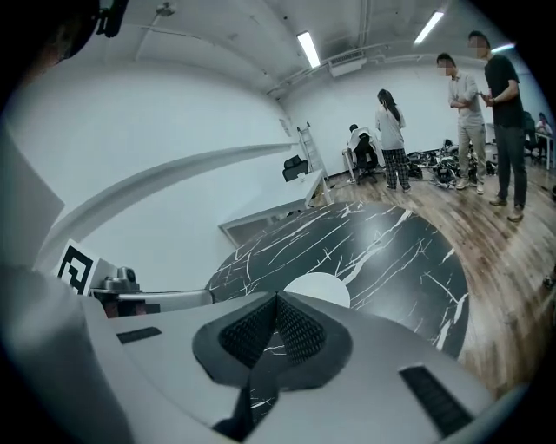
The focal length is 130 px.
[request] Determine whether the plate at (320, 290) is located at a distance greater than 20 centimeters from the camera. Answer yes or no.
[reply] Yes.
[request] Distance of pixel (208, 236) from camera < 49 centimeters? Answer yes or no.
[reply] No.
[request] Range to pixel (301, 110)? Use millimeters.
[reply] 3179 millimeters.
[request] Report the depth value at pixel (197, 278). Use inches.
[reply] 40.4 inches.
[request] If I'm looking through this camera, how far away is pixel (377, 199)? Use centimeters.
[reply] 172.0 centimeters.
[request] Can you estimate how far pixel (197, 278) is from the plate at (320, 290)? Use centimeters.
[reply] 118.4 centimeters.
